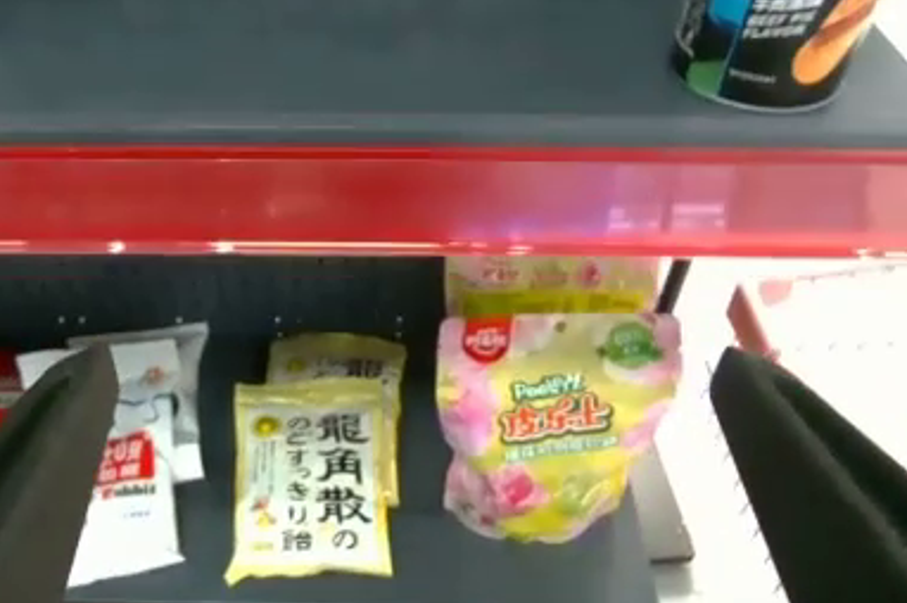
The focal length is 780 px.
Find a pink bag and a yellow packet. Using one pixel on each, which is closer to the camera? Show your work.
Pink bag: pixel (554, 423), depth ≈ 55.7 cm
Yellow packet: pixel (307, 483), depth ≈ 65.3 cm
Comparison: 55.7 < 65.3
Closer to the camera: pink bag
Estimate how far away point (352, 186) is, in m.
0.29
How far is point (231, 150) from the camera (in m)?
0.29
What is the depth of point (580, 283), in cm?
59.3
